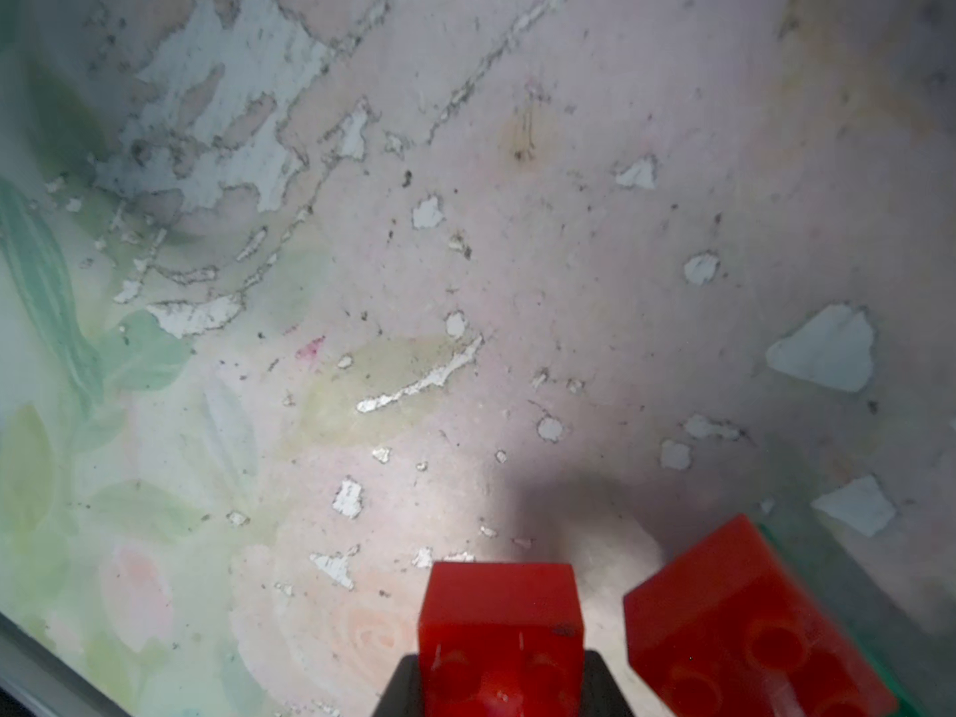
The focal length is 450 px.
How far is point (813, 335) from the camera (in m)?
0.098
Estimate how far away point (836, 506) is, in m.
0.106
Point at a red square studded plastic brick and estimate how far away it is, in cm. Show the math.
Position in the image: (499, 626)
Endpoints: (420, 666), (581, 669)
Size in the image = sqrt((581 - 420)**2 + (669 - 666)**2) = 161 px
True size ~ 3.0 cm
Distance = focal length * true size / size in the image = 450 * 3.0 / 161 = 8.4 cm
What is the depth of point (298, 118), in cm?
11.2
